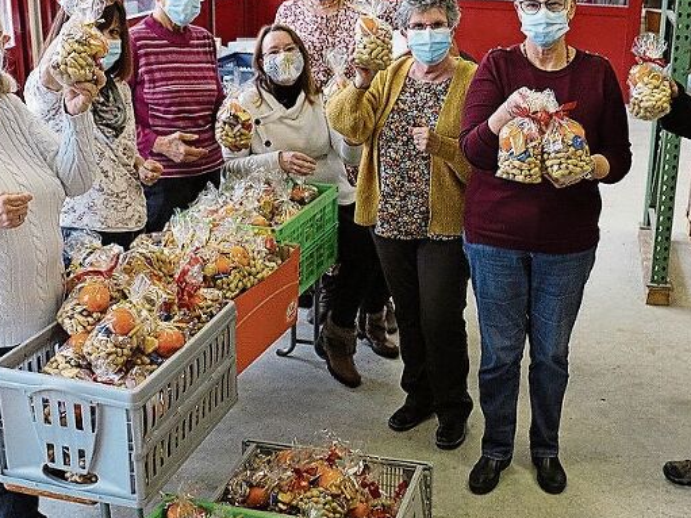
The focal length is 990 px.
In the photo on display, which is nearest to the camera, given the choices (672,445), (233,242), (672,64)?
(233,242)

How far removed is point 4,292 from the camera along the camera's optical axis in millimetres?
2328

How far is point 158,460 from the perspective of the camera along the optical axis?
2.17m

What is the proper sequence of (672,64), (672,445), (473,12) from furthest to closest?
(473,12) → (672,64) → (672,445)

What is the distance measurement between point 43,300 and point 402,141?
1.18m

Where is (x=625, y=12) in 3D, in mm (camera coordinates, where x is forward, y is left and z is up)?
(8863, -2532, 2229)

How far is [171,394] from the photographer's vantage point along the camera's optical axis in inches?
86.5

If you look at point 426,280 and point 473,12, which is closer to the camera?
point 426,280

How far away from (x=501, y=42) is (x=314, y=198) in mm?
6100

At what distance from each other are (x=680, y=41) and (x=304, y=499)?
2.75 meters

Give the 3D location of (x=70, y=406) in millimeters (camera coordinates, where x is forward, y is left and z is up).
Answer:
(2078, 562, -303)

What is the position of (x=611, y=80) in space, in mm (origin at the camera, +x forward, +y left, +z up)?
(2688, -731, 490)

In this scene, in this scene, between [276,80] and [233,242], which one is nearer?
[233,242]

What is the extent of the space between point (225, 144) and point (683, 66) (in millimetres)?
2137

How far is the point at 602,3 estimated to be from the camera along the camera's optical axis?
29.3ft

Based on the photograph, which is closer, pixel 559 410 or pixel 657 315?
pixel 559 410

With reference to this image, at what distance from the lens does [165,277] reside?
2530 mm

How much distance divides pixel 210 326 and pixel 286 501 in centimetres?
58

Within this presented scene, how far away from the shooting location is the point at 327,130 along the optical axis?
364cm

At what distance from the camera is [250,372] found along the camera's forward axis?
3956 millimetres

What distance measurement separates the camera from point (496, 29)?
907 centimetres

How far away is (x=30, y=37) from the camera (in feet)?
16.9

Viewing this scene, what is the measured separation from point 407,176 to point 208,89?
0.83 meters
